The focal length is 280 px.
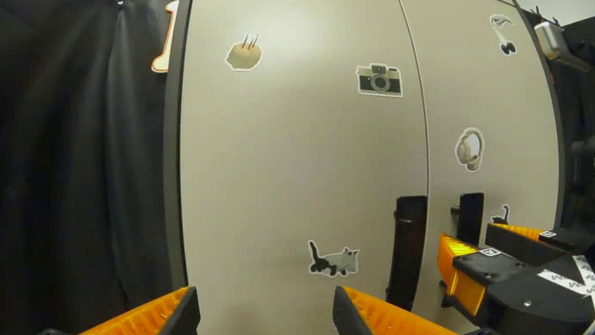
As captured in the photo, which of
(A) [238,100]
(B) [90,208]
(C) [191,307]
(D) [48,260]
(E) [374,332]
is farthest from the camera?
(B) [90,208]

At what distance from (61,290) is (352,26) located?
3.740 feet

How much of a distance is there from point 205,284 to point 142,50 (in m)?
1.058

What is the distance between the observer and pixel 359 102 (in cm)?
26.8

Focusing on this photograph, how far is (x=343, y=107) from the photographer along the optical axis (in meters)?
0.267

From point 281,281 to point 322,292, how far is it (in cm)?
4.6

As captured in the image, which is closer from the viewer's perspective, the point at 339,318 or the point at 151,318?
the point at 151,318

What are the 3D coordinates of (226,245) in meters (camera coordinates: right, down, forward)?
(-0.070, 0.089, 0.261)

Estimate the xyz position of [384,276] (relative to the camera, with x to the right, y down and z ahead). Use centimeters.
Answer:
(9.7, 13.3, 27.0)

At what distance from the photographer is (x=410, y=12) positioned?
0.272 metres

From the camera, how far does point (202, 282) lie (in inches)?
10.23

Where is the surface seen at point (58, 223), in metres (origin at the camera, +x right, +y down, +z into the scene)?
(-0.791, 0.217, 0.652)

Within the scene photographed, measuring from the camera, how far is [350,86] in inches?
10.54

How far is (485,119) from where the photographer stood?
0.277 metres

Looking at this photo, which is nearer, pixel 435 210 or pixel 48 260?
pixel 435 210

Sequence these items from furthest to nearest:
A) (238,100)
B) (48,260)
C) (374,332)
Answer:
(48,260), (238,100), (374,332)

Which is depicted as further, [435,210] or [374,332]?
[435,210]

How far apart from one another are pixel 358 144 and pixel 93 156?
99.1 centimetres

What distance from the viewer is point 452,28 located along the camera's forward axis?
275 mm

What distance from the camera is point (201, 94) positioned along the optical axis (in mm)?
259

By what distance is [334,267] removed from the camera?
26.7cm

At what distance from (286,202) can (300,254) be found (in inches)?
2.41

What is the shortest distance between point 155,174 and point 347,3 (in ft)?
2.887
